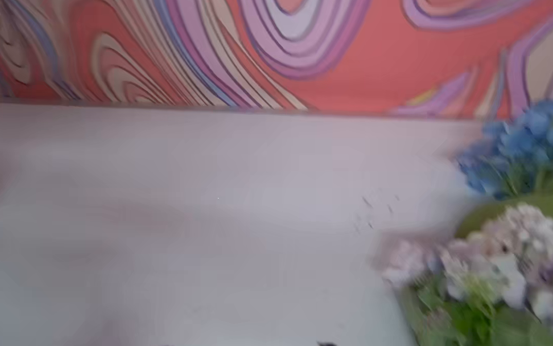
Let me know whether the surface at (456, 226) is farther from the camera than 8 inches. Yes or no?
yes
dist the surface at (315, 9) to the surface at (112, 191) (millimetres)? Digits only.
360
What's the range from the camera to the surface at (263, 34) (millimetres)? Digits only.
504
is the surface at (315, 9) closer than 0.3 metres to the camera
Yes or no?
no
